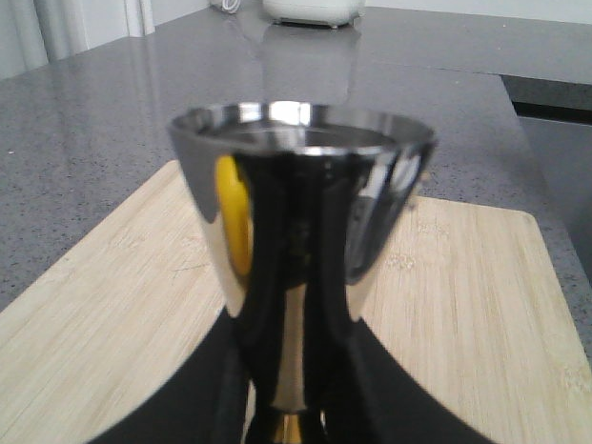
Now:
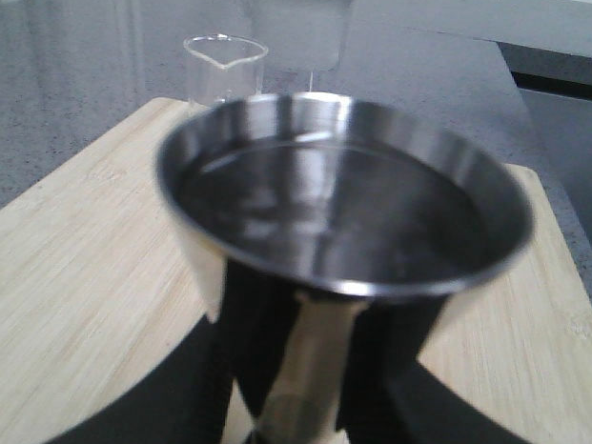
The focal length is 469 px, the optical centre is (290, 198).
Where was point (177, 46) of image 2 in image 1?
[192, 102]
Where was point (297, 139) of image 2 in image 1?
moved
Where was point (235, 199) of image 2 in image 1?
moved
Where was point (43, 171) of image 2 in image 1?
[70, 238]
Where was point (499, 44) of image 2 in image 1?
[502, 77]
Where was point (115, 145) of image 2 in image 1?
[134, 211]
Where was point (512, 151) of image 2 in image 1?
[513, 191]
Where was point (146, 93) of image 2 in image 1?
[163, 154]
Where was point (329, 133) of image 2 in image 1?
moved
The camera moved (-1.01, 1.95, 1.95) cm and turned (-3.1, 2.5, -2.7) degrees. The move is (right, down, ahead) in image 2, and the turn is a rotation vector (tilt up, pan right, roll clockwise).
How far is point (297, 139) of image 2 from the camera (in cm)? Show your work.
Same point in image 1: it moved, so can't triangulate
Depth ≈ 11.0 cm
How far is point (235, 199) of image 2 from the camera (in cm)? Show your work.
Same point in image 1: it moved, so can't triangulate
Depth ≈ 10.3 cm
